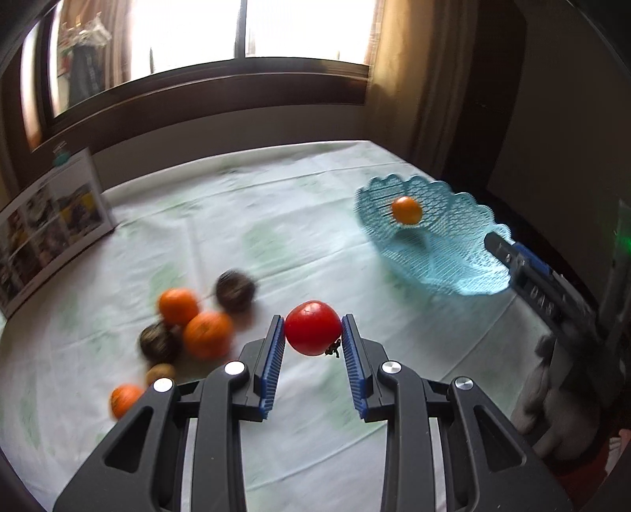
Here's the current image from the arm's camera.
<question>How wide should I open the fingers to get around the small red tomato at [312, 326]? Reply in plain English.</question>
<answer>Something like 2.8 cm.</answer>
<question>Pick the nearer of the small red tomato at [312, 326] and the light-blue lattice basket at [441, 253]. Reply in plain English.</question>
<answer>The small red tomato is the nearer one.</answer>
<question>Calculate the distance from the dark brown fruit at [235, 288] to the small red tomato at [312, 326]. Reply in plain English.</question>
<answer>It's about 11.7 cm.</answer>
